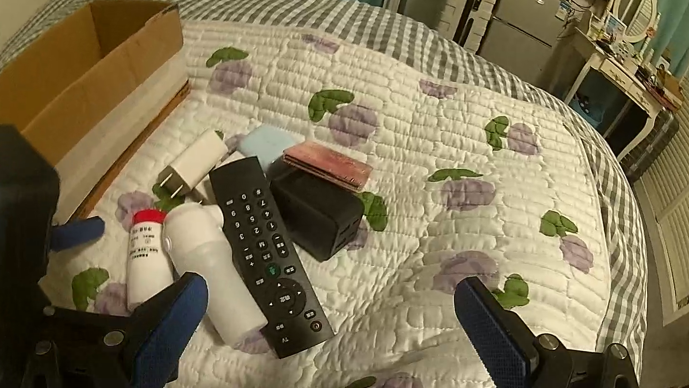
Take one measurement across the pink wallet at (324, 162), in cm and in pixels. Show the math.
Physical span ≈ 7.0 cm
Endpoints: (289, 147), (367, 181)
Span in pixels = √((367 − 289)² + (181 − 147)²) = 85 px
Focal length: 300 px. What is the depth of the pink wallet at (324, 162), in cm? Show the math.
Distance from the camera = focal length × physical span ÷ span in pixels = 300 × 7.0 ÷ 85 = 24.7 cm
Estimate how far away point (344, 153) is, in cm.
29.4
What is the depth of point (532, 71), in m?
1.370
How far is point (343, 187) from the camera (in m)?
0.228
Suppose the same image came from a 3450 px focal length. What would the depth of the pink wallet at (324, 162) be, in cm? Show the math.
Distance from the camera = focal length × physical span ÷ span in pixels = 3450 × 7.0 ÷ 85 = 284.1 cm
